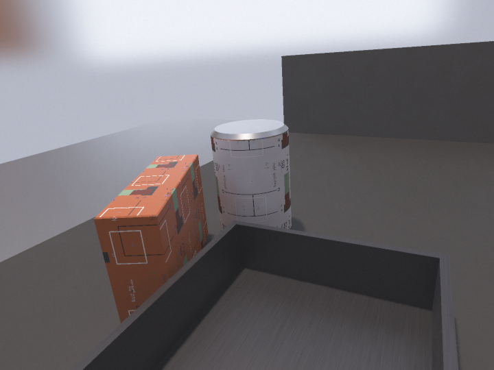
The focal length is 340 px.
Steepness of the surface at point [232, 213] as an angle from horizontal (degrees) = 90
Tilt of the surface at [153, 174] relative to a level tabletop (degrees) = 0
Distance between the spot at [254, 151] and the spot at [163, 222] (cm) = 11.1
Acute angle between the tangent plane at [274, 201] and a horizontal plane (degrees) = 90
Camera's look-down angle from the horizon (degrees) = 21
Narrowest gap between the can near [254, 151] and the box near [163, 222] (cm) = 1.4
